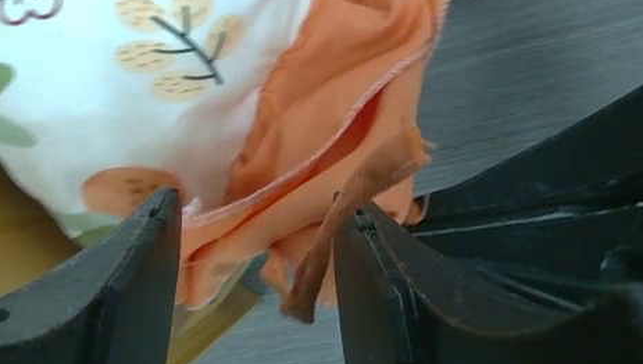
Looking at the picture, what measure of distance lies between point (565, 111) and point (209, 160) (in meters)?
0.194

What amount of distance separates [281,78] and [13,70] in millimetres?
90

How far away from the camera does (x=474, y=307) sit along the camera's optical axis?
0.255 ft

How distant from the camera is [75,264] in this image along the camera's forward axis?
0.311 ft

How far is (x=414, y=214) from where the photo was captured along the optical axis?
16.6 cm

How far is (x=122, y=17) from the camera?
0.178m

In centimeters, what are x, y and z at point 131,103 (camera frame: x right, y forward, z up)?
(-6.1, 18.7, 2.5)

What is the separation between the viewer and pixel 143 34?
18.0 cm

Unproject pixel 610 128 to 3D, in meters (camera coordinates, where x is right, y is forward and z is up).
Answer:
(0.063, 0.136, 0.012)

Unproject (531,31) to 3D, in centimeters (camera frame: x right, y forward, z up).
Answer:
(10.7, 31.0, 7.8)

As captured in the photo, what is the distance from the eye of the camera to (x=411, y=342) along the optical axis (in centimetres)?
8.1

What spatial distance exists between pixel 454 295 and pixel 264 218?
0.114 meters

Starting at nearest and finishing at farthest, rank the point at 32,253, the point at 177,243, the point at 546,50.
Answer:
the point at 177,243
the point at 32,253
the point at 546,50

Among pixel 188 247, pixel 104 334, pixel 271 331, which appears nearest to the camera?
pixel 104 334

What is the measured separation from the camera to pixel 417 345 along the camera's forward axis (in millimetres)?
80

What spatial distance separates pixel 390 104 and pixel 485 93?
0.141 m

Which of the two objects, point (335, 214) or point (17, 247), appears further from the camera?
point (17, 247)

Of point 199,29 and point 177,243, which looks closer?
point 177,243

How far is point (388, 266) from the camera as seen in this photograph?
98 mm

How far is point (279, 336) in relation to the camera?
13.33 inches

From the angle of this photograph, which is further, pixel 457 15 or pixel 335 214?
pixel 457 15

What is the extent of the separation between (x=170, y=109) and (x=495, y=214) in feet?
0.342

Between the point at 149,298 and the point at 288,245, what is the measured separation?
8.7cm
